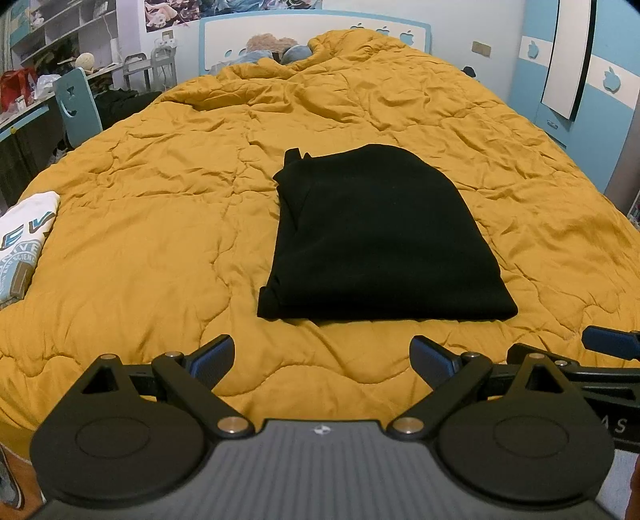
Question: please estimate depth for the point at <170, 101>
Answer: 84.3 centimetres.

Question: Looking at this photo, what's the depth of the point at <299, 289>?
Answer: 23.9 centimetres.

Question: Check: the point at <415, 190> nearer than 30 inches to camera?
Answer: Yep.

